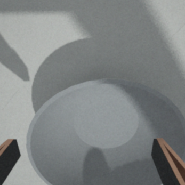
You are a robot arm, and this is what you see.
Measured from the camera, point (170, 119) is 112 mm away.
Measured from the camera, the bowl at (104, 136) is 158 mm away.
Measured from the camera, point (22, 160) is 183 mm away.
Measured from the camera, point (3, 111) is 155 mm away.
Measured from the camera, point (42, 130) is 124 mm away.
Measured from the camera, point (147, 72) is 131 mm away.
